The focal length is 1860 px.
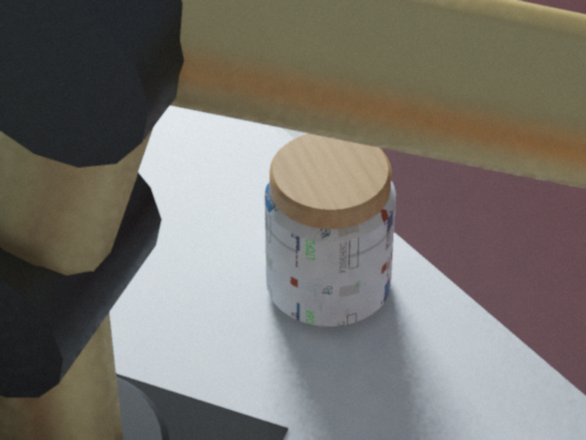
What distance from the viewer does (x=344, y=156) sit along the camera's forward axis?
103.2 cm

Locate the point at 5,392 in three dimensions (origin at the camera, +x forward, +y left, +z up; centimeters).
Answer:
(85.7, 13.2, -7.9)

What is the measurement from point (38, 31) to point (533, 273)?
70.8 centimetres

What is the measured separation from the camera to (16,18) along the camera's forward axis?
685 mm

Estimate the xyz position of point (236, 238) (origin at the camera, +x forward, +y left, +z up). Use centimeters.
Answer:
(112.0, 3.4, -1.1)

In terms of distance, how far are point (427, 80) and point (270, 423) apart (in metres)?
0.36

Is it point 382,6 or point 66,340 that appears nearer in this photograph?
point 382,6

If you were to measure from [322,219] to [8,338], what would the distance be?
0.23 metres

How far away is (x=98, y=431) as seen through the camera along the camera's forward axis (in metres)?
0.92

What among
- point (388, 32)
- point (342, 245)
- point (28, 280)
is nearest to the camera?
point (388, 32)

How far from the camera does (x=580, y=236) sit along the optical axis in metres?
1.26

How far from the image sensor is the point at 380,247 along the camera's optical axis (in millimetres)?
1035

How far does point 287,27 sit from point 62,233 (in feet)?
0.50

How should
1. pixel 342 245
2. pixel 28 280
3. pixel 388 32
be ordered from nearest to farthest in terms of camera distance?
1. pixel 388 32
2. pixel 28 280
3. pixel 342 245

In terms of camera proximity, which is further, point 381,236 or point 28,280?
point 381,236

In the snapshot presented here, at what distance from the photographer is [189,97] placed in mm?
719

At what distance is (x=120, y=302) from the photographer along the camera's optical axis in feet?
3.55

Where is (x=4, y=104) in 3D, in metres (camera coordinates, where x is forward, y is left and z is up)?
(0.721, 0.112, 0.044)

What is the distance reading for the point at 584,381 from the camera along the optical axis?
1342 mm

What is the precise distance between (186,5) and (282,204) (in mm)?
326

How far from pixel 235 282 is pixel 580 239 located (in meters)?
0.29

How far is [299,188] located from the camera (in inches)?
39.93
